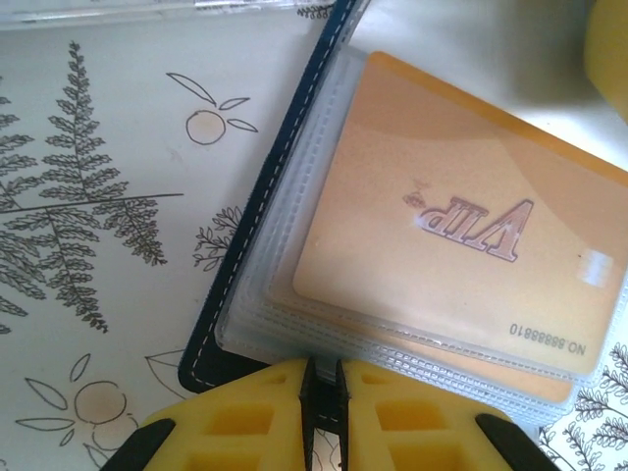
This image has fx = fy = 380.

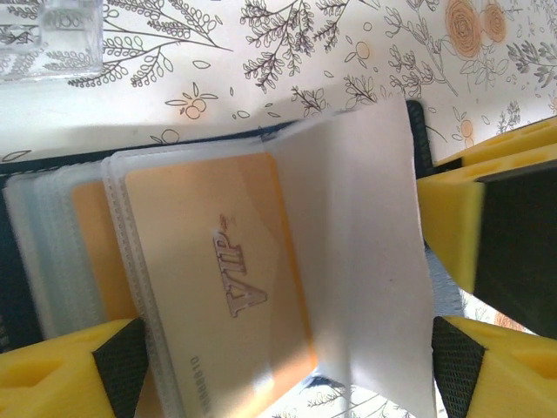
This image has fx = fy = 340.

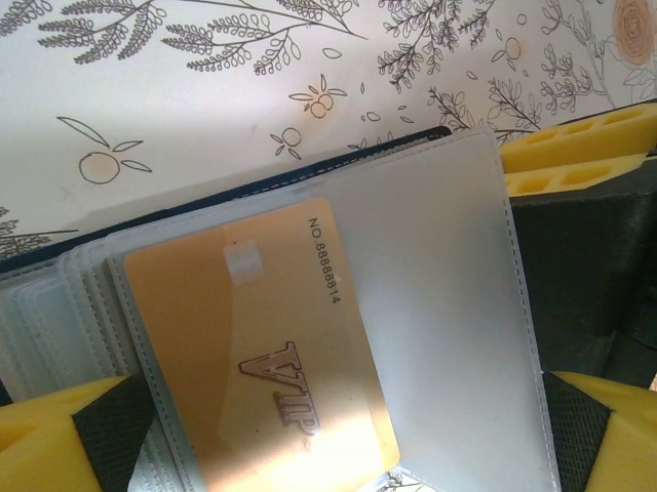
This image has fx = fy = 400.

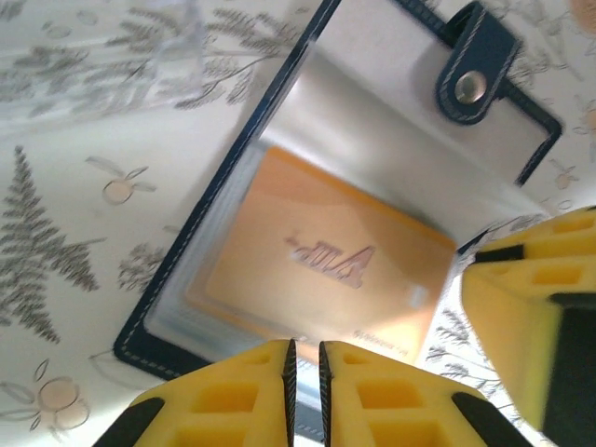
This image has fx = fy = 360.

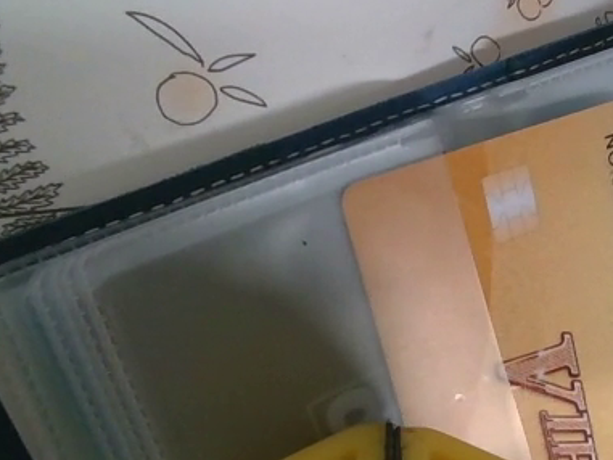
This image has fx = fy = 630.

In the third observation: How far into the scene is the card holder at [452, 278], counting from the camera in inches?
Roughly 4.0 in from the viewpoint.
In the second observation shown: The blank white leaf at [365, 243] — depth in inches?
3.9 in, roughly.
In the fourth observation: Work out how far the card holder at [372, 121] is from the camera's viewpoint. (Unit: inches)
Roughly 5.0 in.
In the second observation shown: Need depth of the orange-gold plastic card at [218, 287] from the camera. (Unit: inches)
The depth is 4.0 in.
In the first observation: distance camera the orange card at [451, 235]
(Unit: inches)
It's roughly 3.4 in from the lens.
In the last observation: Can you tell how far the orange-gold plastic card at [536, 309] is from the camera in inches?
It's about 3.9 in away.
